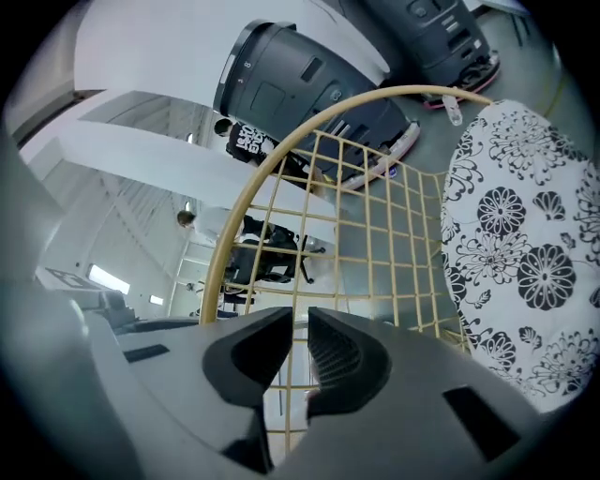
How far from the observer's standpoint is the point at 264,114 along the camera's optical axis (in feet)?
1.779

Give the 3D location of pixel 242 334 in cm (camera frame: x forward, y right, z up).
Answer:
(6.2, -3.0, -4.8)

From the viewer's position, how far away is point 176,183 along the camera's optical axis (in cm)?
50.8

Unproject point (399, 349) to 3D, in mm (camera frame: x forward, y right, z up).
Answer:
(45, 44, -47)

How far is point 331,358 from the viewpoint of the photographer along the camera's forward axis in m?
0.075

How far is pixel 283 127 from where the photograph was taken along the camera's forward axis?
0.588m

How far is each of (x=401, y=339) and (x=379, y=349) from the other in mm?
15

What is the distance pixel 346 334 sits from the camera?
66 millimetres

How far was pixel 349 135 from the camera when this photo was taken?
58.5cm

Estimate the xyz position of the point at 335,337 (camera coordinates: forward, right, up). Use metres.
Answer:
(0.073, 0.021, -0.057)

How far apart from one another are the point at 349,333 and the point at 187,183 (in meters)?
0.781

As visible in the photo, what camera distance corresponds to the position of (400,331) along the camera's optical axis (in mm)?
60

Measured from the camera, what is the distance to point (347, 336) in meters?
0.065

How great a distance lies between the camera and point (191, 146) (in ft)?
1.571
